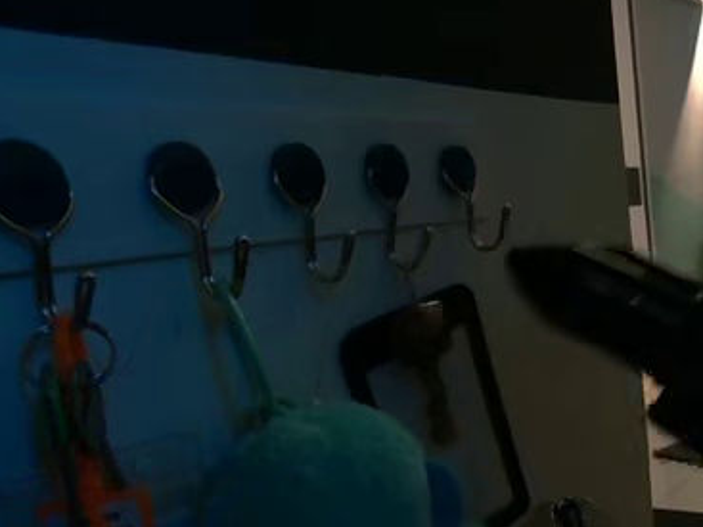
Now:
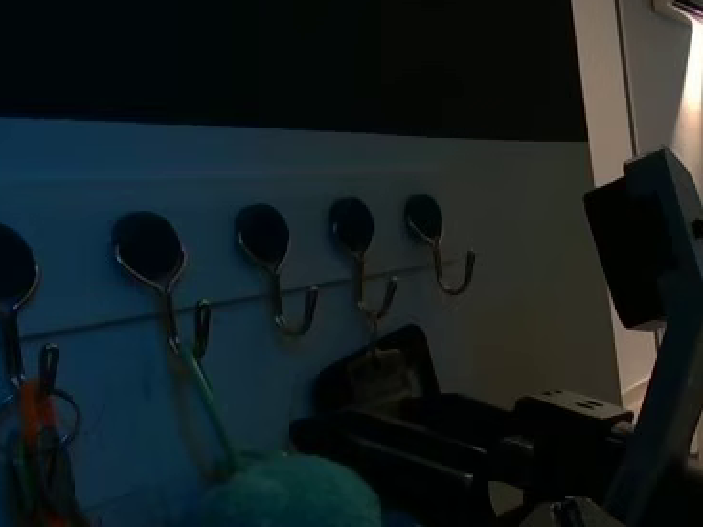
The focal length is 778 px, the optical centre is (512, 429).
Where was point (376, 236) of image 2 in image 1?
[410, 186]
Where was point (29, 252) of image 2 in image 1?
[64, 176]
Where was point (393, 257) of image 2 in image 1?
[427, 210]
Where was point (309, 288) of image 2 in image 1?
[346, 233]
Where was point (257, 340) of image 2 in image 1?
[291, 285]
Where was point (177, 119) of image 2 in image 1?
[215, 48]
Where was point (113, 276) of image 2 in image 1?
[149, 209]
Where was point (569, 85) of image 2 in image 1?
[602, 44]
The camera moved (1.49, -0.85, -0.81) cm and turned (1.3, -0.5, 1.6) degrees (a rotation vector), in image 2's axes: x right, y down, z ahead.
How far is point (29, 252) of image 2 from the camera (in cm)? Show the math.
In image 1: (64, 176)
Lens distortion: small
Corrected for the turn = (64, 176) rotated by (-1.3, 0.5, -1.6) degrees = (69, 209)
Shift in y = 209 − 252 = -43 px
Pixels from centre = 209 − 429 = -220 px
Depth = (focal length × move down − pixels from centre × move ahead) ÷ shift = (778 × (-0.85) − (-220) × (-0.81)) ÷ (-43) = (-661.3 − 178.2) ÷ (-43) = -839.5 ÷ (-43) = 19.5 cm
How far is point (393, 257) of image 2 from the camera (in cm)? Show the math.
In image 1: (427, 210)
Lens distortion: small
Corrected for the turn = (427, 210) rotated by (-1.3, 0.5, -1.6) degrees = (429, 231)
Shift in x = 429 − 393 = 36 px
Pixels from centre = 429 − 512 = -83 px
Depth = (focal length × move right − pixels from centre × move ahead) ÷ shift = (778 × 1.49 − (-83) × (-0.81)) ÷ 36 = (1159.22 − 67.23) ÷ 36 = 1091.99 ÷ 36 = 30.3 cm
